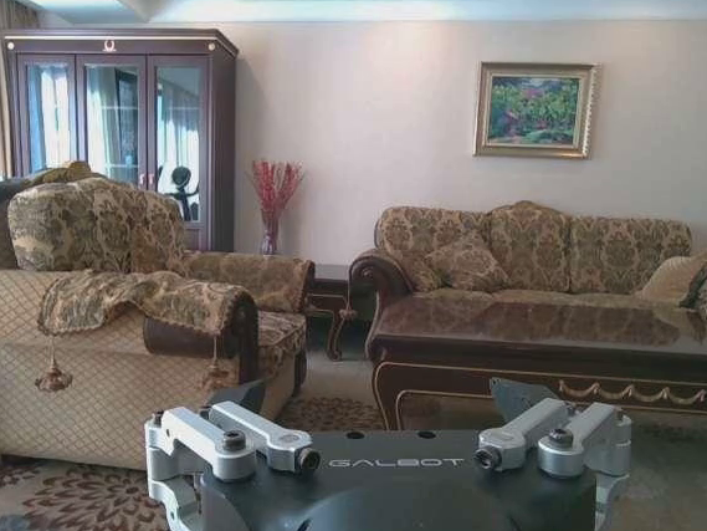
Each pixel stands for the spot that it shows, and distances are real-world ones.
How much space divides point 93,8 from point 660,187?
431.4cm

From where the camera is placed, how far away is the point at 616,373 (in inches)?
62.52

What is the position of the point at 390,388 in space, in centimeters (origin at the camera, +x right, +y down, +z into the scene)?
(12.9, 42.6, 168.5)

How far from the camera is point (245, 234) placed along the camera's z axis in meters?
3.871

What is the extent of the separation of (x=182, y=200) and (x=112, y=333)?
7.395ft

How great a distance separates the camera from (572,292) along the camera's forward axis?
10.750ft

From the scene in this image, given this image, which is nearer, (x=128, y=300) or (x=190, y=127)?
(x=128, y=300)

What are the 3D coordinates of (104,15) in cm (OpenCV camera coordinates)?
(-189.6, -190.7, 375.4)

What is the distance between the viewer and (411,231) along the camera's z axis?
3403 mm

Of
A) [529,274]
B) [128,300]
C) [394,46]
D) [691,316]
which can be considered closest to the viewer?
[128,300]

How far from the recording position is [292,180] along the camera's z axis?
3.723 metres

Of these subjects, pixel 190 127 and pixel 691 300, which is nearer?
pixel 691 300

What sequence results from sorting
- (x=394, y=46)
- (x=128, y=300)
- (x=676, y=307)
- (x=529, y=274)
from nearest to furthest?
(x=128, y=300), (x=676, y=307), (x=529, y=274), (x=394, y=46)

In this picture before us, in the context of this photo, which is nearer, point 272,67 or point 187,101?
point 187,101

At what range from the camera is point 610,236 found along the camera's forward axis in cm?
325.3

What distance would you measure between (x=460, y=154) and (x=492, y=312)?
72.32 inches

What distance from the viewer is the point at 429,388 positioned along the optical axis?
166.7cm

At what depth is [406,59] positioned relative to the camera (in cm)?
361.3

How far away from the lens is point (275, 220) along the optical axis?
3656 mm

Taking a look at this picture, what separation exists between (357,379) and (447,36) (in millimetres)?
2538

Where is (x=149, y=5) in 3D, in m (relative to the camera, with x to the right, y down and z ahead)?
(-1.568, -1.999, 3.788)

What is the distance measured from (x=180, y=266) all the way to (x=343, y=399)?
0.997m

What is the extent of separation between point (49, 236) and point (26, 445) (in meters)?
0.702
